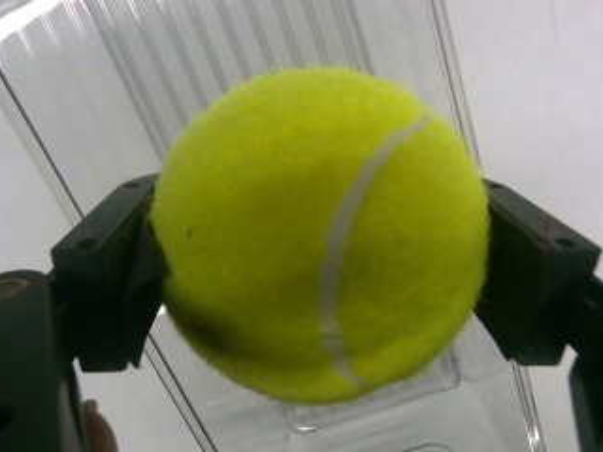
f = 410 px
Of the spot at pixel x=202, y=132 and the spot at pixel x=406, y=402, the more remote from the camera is the spot at pixel x=406, y=402.
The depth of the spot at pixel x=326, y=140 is seven centimetres.
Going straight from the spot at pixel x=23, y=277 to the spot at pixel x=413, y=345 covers seven centimetres.
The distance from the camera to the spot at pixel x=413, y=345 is eight centimetres.
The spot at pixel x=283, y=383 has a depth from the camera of eight centimetres.
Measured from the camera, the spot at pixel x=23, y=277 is seven centimetres away.
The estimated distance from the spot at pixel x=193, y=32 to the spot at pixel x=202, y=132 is nine centimetres.
